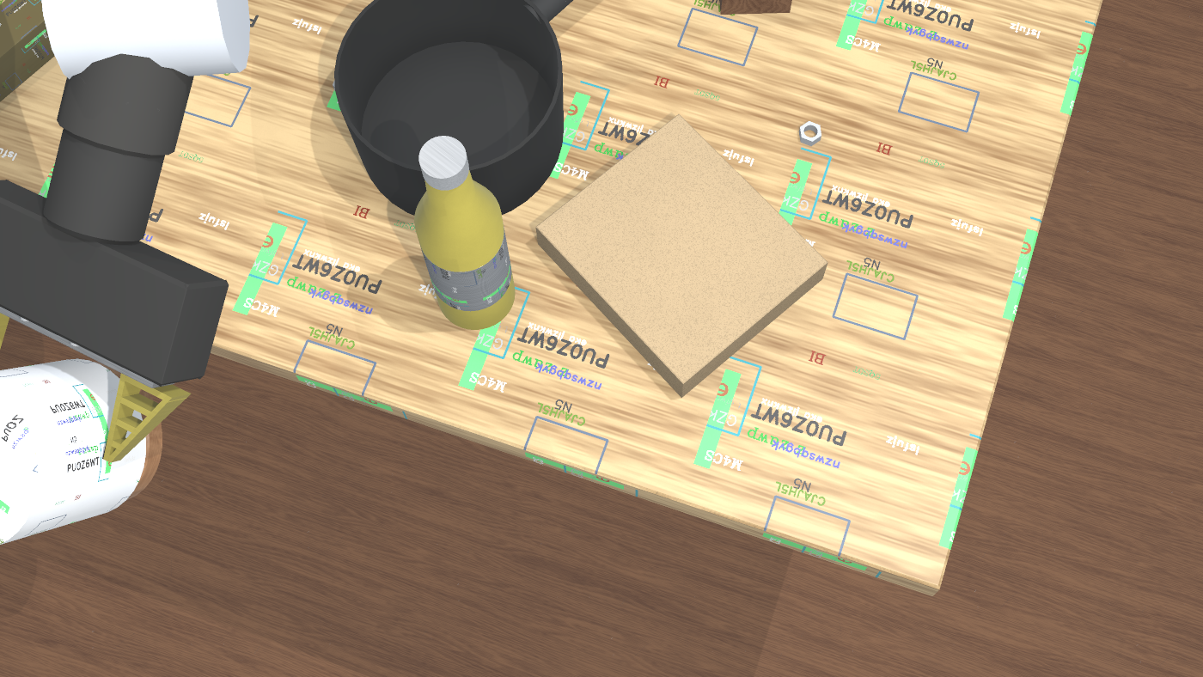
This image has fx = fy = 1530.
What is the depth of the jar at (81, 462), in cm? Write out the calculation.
True size ≈ 8.6 cm
Edges: (81, 359), (81, 520)
Apparent size = 520 - 359 = 161 px
Distance from the camera = focal length × true size / apparent size = 1530 × 8.6 / 161 = 81.7 cm
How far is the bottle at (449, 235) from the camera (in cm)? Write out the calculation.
True size ≈ 5.8 cm
Edges: (420, 243), (502, 221)
Apparent size = √((502 - 420)² + (243 - 221)²) = 85 px
Distance from the camera = focal length × true size / apparent size = 1530 × 5.8 / 85 = 104.4 cm
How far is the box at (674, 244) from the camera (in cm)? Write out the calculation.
True size ≈ 17.1 cm
Edges: (606, 171), (757, 332)
Apparent size = √((757 - 606)² + (332 - 171)²) = 221 px
Distance from the camera = focal length × true size / apparent size = 1530 × 17.1 / 221 = 118.4 cm
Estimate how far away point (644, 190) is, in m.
1.168
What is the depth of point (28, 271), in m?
0.780
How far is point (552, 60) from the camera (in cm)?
118.2
